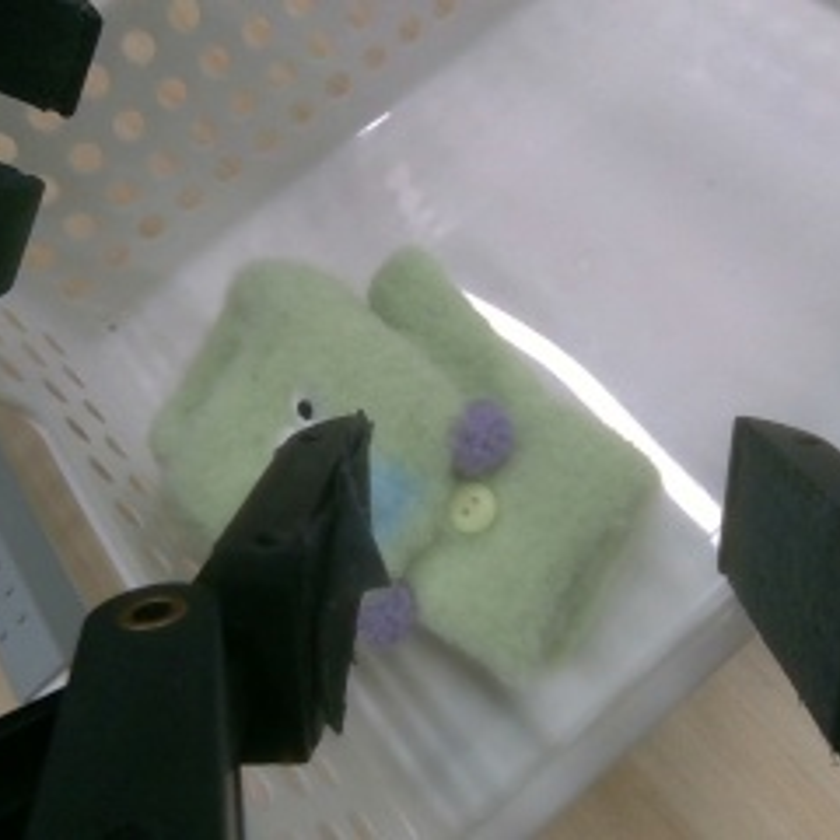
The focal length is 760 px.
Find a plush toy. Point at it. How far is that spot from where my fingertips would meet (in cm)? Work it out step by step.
Where the fingertips would meet: at (538, 464), depth ≈ 11.2 cm
Plush toy: at (512, 488), depth ≈ 17.0 cm
Forward = object depth − fingertip depth = 17.0 − 11.2 = 5.8 cm
Right of the fingertips ≈ -0.1 cm
Down from the fingertips ≈ 0.9 cm
Distance = √(forward² + right² + down²) = √(5.8² + (-0.1)² + 0.9²) = 5.9 cm
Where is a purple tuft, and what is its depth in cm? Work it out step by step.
Location: (481, 439)
Edges: (483, 400), (483, 474)
Apparent span = 474 − 400 = 74 px
Actual span ≈ 1.6 cm
Distance = focal length × actual span / apparent span = 760 × 1.6 / 74 = 16.4 cm
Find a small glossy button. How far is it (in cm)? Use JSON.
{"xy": [470, 509], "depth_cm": 17.0}
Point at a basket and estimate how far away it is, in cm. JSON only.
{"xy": [803, 204], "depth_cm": 22.6}
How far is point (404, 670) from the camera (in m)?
0.195
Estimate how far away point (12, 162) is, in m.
0.202
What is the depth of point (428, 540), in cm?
16.8
